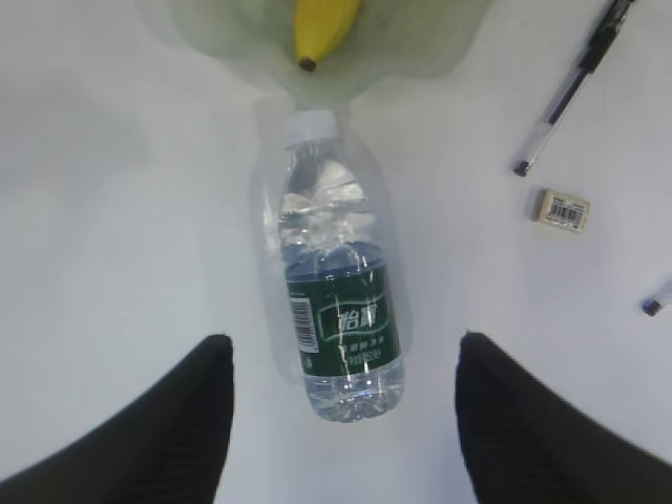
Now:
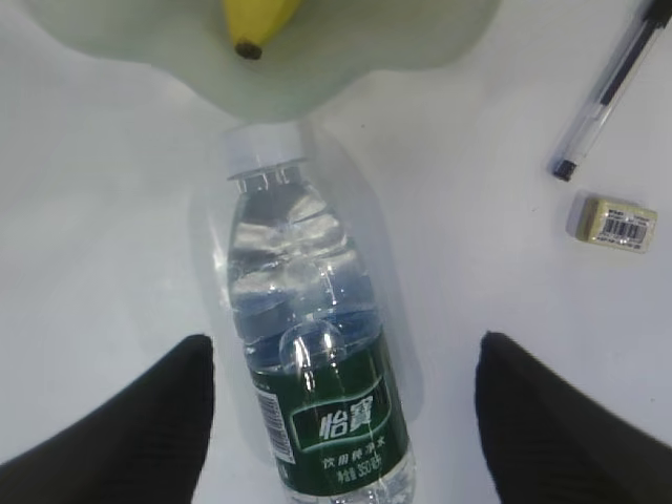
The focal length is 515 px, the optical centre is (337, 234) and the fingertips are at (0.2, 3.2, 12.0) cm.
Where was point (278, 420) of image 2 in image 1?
[308, 318]
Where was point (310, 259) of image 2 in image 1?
[338, 208]
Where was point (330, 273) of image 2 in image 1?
[351, 219]
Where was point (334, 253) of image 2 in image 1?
[354, 207]
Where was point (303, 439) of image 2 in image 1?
[327, 331]
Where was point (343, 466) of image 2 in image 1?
[353, 352]
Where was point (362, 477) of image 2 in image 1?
[366, 362]
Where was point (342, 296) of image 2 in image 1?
[359, 234]
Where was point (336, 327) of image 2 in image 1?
[355, 252]
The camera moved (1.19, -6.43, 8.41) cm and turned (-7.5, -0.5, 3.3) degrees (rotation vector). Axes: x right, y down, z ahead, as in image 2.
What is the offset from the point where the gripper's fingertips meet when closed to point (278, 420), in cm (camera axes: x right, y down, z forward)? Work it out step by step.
In image 1: (308, 318)
Lens distortion: small
Corrected for the turn = (308, 318) rotated by (7.5, 0.5, -3.3) degrees = (316, 251)
Shift in y = 251 - 420 = -169 px
Pixels from centre = 251 - 234 = 17 px
Depth = (focal length * move down - pixels from centre * move ahead) / shift = (515 * (-6.43) - 17 * 8.41) / (-169) = (-3311.45 - 142.97) / (-169) = -3454.42 / (-169) = 20.4 cm
Right of the camera = (x - centre x) * depth / focal length = (278 - 337) * 20.4 / 515 = -2.3 cm
Down from the camera = (y - centre y) * depth / focal length = (420 - 234) * 20.4 / 515 = 7.4 cm
Offset = (right, down, depth) - fingertips = (-2.3, 7.4, 20.4) - (0.2, 3.2, 12.0) = (-2.5, 4.2, 8.4) cm
Between the fingers? no
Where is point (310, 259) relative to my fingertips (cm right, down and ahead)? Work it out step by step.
In image 1: (338, 208)
Lens distortion: small
Corrected for the turn = (338, 208) rotated by (7.5, 0.5, -3.3) degrees = (339, 139)
Shift in y = 139 - 259 = -120 px
Pixels from centre = 139 - 234 = -95 px
Depth = (focal length * move down - pixels from centre * move ahead) / shift = (515 * (-6.43) - (-95) * 8.41) / (-120) = (-3311.45 - (-798.95)) / (-120) = -2512.5 / (-120) = 20.9 cm
Right of the camera = (x - centre x) * depth / focal length = (310 - 337) * 20.9 / 515 = -1.1 cm
Down from the camera = (y - centre y) * depth / focal length = (259 - 234) * 20.9 / 515 = 1.0 cm
Offset = (right, down, depth) - fingertips = (-1.1, 1.0, 20.9) - (0.2, 3.2, 12.0) = (-1.3, -2.2, 8.9) cm
Between the fingers? no
